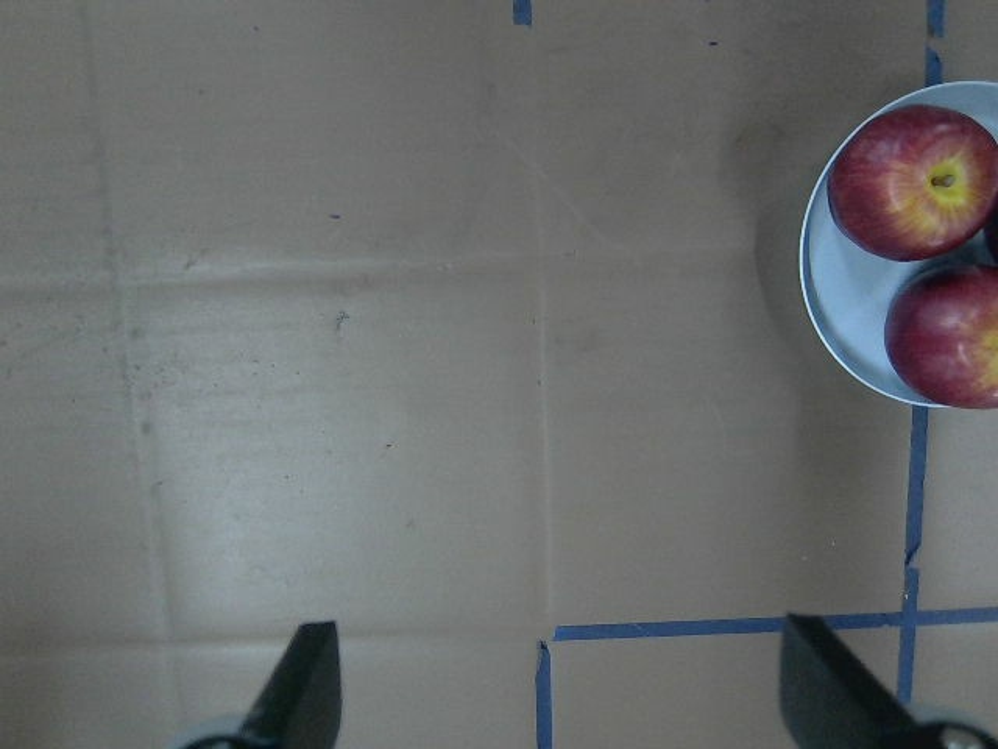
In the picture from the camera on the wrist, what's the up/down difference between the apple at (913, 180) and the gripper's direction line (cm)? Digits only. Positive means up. 13.1
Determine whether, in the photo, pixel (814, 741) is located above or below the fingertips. below
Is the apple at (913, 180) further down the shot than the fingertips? no
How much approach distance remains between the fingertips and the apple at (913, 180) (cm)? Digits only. 21.0
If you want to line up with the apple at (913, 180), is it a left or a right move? right
